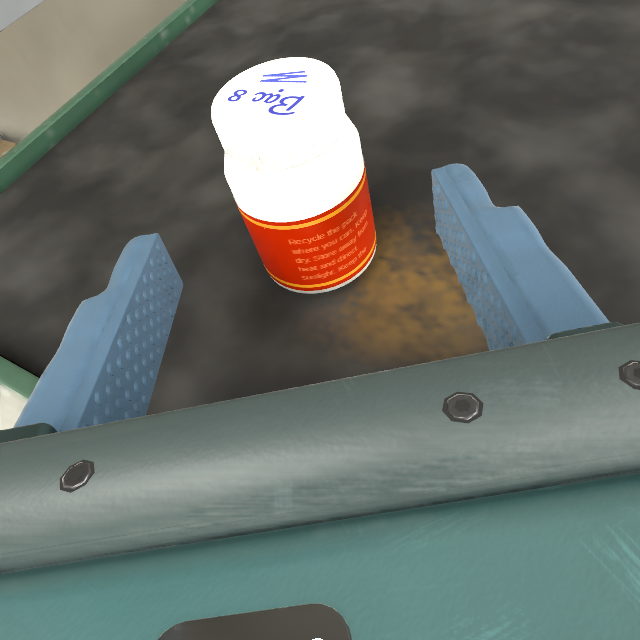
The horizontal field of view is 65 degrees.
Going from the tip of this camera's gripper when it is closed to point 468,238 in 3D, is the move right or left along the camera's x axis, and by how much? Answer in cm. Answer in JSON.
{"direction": "right", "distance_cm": 3.9}

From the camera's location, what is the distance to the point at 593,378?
5.9 cm

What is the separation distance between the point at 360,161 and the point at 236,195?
0.042m

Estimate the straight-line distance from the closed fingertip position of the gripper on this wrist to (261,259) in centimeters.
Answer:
4.6

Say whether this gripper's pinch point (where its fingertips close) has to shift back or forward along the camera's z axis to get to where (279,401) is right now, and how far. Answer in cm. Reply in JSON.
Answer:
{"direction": "back", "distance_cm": 8.3}

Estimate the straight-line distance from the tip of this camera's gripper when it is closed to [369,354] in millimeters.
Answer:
51

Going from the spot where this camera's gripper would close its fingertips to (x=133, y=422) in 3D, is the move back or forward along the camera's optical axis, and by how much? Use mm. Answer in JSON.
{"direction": "back", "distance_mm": 80}

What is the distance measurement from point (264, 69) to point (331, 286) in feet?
0.248

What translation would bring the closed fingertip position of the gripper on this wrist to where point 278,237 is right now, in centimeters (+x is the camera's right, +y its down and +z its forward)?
(-0.7, 0.0, 1.5)

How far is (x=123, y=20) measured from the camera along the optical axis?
0.671 meters

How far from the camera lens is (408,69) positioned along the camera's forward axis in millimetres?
267

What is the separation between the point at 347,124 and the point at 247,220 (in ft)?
0.148

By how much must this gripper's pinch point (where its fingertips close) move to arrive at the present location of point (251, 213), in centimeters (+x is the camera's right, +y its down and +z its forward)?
(-1.6, -0.8, 1.2)

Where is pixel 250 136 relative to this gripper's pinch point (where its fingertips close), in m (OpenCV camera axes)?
(-0.013, -0.024, -0.012)

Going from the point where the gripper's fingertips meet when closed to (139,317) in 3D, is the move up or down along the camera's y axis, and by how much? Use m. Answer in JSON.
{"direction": "down", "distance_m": 0.026}

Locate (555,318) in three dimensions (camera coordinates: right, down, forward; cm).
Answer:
(4.0, 0.0, 8.4)

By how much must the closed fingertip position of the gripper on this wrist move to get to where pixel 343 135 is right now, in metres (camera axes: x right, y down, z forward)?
(0.014, -0.029, 0.002)

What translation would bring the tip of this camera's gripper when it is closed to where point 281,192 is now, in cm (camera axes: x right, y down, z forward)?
(-0.5, -1.1, 0.0)

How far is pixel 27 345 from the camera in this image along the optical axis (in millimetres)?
209

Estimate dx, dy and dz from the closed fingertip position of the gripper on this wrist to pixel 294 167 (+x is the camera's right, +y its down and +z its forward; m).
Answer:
(-0.001, -0.018, -0.003)
